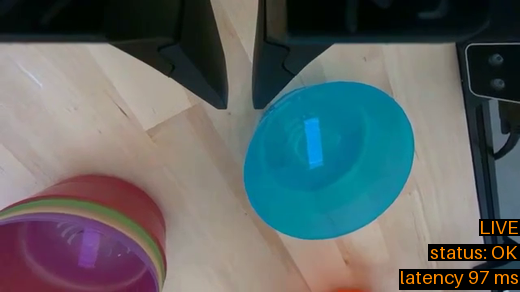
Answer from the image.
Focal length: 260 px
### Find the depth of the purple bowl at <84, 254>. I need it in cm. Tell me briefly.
Depth: 22.1 centimeters.

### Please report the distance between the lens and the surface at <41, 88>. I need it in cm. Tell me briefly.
Roughly 17.8 centimeters.

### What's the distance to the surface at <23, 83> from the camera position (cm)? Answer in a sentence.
It's about 17.5 centimeters away.

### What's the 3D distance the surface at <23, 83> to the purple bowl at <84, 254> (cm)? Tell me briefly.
roughly 14.3 centimeters

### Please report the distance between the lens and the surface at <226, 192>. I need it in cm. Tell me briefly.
Estimated at 22.9 centimeters.

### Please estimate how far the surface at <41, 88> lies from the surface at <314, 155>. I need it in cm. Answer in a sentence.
That's roughly 20.6 centimeters.

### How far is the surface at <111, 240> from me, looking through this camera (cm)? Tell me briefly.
Somewhere near 22.3 centimeters.

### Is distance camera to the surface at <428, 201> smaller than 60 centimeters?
yes

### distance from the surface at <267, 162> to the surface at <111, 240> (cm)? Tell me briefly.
About 14.9 centimeters apart.

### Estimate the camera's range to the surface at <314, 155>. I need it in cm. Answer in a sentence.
The surface at <314, 155> sits about 22.5 centimeters away.

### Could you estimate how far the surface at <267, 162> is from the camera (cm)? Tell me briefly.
21.9 centimeters or so.

